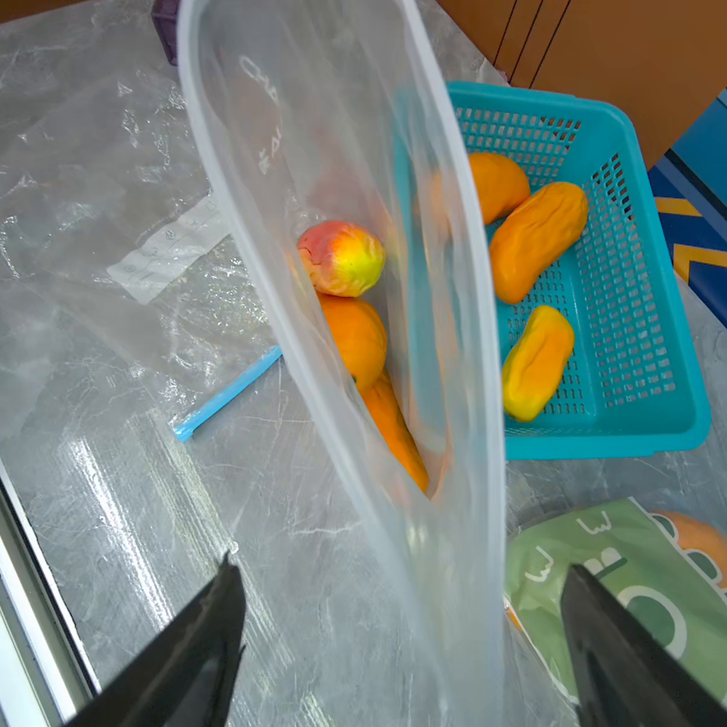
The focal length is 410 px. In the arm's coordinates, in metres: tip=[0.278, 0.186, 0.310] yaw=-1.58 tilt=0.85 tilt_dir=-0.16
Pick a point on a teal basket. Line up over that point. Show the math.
Teal basket: pixel (628, 404)
Spot straight below the gripper: (352, 541)
Offset right in the image ~ 0.266 m
Offset up in the image ~ 0.117 m
Image right, in the arm's axes = (cos(yaw), sin(yaw)) = (cos(-1.58), sin(-1.58)) = (-0.009, -1.000)
Image up, in the arm's axes = (-sin(yaw), cos(yaw)) = (1.000, -0.009)
Move = offset right * image right + offset up * image up = 0.266 * (-0.009, -1.000) + 0.117 * (1.000, -0.009) = (0.115, -0.267) m
New position = tip + move = (0.278, 0.186) + (0.115, -0.267) = (0.393, -0.081) m
Length of the move = sqrt(0.115**2 + (-0.267)**2) = 0.291 m
Lined up before moving (within 0.02 m)? 0.291 >= 0.02, so no
